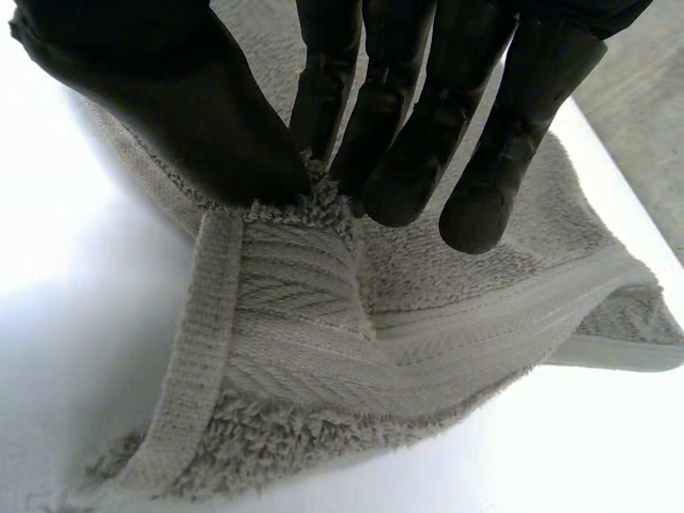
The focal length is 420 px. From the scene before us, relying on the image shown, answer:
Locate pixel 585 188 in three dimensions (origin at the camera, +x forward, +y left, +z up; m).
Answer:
(0.472, -0.279, 0.073)

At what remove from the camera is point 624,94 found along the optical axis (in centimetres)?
52.5

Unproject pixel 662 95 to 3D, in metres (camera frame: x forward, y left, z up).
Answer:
(0.495, -0.384, 0.187)

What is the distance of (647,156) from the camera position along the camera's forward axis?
50.9cm

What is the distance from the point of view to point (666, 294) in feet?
1.460

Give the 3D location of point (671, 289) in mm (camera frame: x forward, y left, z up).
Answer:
(453, -362, -39)

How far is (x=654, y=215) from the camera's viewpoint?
1.655ft

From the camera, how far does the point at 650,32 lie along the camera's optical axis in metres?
0.502

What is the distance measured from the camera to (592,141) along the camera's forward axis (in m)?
0.531

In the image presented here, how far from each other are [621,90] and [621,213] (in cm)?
17.0

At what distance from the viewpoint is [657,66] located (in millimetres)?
497

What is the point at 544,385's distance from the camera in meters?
0.322

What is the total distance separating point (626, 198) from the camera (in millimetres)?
502
